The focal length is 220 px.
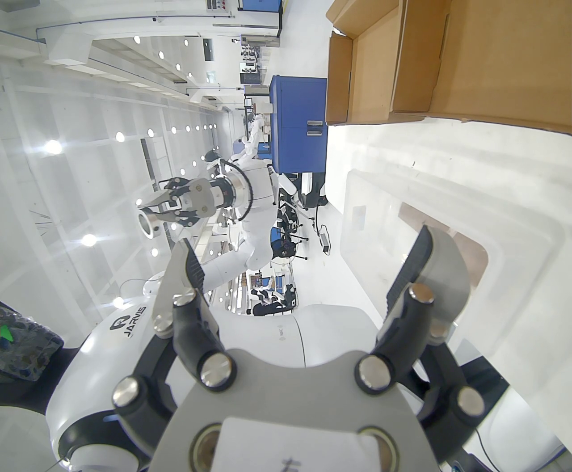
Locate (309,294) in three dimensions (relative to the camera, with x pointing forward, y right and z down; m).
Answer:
(3.811, 0.308, 1.251)

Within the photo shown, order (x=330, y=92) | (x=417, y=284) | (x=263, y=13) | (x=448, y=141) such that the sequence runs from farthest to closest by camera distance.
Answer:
(x=263, y=13), (x=330, y=92), (x=448, y=141), (x=417, y=284)

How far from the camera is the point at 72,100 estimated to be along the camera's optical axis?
329.1 centimetres

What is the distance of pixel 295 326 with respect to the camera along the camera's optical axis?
484 mm

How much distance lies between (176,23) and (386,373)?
5.737 meters

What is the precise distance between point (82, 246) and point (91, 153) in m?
1.701

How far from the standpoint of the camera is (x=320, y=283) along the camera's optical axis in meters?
3.197

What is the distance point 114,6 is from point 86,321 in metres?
5.338

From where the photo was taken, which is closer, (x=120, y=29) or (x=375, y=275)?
(x=375, y=275)

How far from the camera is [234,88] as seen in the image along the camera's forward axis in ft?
22.031

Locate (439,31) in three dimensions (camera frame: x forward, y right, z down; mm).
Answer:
(280, 202, -266)

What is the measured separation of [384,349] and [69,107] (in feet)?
17.605

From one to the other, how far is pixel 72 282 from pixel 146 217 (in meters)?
4.509

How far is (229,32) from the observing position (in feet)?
14.212

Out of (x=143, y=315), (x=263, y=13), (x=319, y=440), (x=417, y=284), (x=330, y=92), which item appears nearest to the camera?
(x=319, y=440)

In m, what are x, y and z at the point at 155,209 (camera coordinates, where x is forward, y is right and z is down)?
(0.340, -0.224, -0.023)

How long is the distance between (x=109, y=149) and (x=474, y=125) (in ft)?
18.629

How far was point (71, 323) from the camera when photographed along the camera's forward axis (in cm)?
308.1

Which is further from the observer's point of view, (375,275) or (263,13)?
(263,13)

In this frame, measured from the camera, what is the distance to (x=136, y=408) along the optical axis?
0.199 ft

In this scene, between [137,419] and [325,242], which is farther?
[325,242]

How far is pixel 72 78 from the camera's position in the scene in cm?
328.3

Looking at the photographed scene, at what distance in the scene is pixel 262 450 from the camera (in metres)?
0.045
